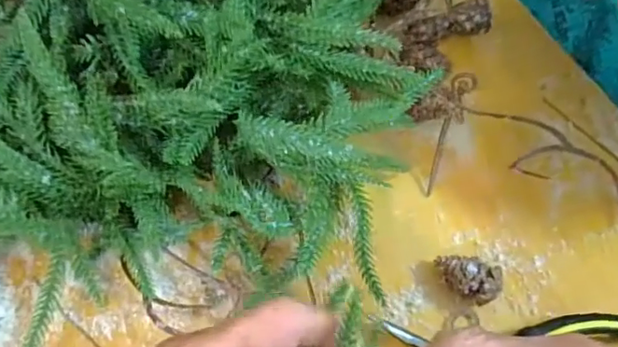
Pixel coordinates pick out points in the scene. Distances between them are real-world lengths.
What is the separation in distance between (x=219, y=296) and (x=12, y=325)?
11.5cm

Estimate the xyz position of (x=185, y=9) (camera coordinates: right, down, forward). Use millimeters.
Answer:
(-60, -80, 273)

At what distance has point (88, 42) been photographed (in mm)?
287

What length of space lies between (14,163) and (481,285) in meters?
0.23

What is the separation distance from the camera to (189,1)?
278 millimetres

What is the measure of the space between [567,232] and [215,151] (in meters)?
0.20

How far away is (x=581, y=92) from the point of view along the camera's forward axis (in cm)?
34.4

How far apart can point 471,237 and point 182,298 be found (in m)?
0.17

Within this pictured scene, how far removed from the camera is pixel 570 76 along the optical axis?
0.35m

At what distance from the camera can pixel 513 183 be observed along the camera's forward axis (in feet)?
1.05

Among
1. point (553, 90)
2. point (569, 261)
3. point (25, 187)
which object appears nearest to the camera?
point (25, 187)

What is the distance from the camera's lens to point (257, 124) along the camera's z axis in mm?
293

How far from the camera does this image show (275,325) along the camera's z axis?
0.20 metres

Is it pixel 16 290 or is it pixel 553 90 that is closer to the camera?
pixel 16 290

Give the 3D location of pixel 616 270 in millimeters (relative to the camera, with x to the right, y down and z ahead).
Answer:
(169, 53, 294)

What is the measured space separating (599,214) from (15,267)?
13.30 inches

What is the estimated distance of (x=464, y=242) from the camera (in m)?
0.31

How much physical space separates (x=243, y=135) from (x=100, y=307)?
12.6cm

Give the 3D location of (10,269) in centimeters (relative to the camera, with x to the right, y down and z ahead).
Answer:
(-17.1, 5.5, 32.0)

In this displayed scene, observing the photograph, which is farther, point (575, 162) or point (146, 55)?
point (575, 162)

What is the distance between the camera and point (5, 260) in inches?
12.72

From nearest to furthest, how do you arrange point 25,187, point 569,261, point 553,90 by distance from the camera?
point 25,187 < point 569,261 < point 553,90
